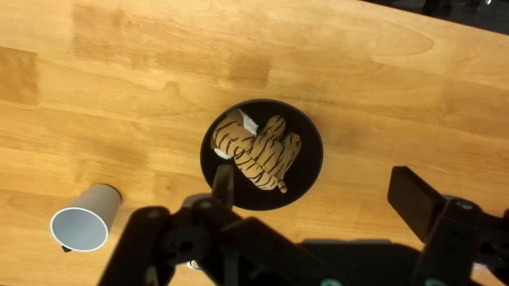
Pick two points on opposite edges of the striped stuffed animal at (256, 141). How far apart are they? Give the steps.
Real size ≈ 11.1 cm
Edges: (225, 116), (289, 167)
Size in the image = √((289 - 225)² + (167 - 116)²) = 82 px
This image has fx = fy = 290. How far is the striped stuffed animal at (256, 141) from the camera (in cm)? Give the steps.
Depth = focal length · real size / size in the image = 290 · 11.1 / 82 = 39.3 cm
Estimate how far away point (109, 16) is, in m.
0.393
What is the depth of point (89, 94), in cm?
42.9
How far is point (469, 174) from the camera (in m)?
0.508
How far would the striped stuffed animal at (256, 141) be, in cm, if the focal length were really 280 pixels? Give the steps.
Depth = focal length · real size / size in the image = 280 · 11.1 / 82 = 37.9 cm
